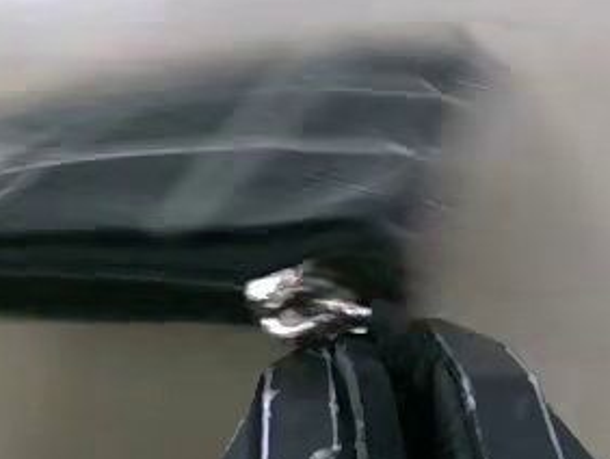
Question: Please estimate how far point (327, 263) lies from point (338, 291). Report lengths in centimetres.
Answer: 0.5

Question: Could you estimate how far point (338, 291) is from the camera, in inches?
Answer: 3.9

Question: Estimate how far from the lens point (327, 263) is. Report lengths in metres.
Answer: 0.104

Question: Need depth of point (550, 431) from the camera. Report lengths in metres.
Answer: 0.069

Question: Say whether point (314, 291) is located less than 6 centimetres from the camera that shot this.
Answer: nope

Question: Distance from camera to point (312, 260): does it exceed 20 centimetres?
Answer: nope

